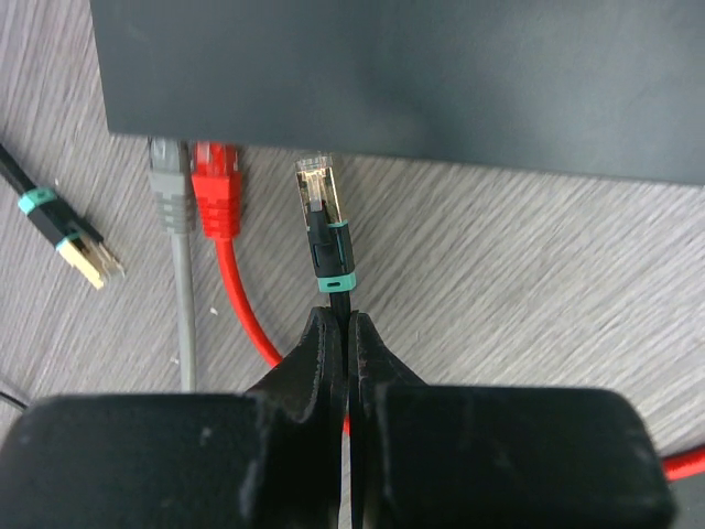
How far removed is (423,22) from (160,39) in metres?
0.068

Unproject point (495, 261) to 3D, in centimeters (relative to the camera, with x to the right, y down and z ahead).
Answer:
(4.6, -0.2, 14.1)

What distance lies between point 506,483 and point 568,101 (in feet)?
0.323

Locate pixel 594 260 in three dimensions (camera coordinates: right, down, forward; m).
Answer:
(0.075, -0.002, 0.134)

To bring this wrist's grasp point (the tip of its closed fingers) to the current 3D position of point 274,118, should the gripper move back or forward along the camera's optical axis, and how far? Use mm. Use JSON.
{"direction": "back", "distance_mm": 33}

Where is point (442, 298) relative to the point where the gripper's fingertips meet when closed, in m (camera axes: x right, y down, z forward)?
(0.034, -0.007, 0.000)

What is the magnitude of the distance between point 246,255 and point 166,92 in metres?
0.061

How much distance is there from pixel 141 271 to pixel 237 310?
0.159 ft

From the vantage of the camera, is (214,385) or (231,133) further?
(214,385)

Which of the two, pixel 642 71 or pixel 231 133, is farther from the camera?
pixel 231 133

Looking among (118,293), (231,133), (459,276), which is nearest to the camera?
(231,133)

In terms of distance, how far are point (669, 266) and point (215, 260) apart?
0.498 feet

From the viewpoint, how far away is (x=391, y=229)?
144 mm

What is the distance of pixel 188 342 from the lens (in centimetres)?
17.5

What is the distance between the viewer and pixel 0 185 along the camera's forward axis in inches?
6.71

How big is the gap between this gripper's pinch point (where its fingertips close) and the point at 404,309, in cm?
2.2

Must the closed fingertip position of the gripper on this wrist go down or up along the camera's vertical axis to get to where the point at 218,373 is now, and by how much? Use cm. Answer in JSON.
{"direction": "down", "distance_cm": 2.7}

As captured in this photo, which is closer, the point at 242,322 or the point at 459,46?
the point at 459,46

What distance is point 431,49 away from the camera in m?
0.103

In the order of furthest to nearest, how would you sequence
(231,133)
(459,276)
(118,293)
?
(118,293)
(459,276)
(231,133)

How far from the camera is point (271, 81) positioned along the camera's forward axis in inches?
4.43

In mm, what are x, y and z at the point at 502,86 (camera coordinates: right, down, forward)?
(36, -43, 103)

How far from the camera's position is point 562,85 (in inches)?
3.96

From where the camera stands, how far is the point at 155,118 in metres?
0.123

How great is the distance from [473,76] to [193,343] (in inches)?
5.61

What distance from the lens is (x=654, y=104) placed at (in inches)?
3.87

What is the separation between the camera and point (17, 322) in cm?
19.8
